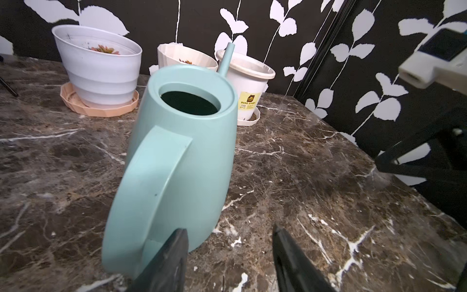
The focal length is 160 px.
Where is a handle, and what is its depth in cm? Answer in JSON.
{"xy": [163, 147], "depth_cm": 10.9}
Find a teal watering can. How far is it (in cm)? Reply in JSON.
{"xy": [192, 143], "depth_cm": 12.4}
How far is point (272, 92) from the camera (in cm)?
85.0
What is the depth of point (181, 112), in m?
0.120
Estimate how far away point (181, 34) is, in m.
0.533
